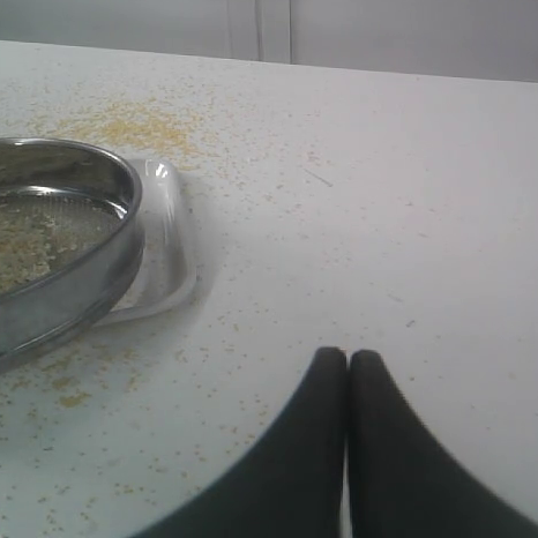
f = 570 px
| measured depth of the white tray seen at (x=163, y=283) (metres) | 0.377 |
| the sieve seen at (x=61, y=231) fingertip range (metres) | 0.348 |
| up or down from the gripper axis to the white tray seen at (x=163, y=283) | down |
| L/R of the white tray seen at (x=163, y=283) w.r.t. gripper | left |
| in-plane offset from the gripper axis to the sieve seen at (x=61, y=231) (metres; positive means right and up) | (-0.197, -0.065) |
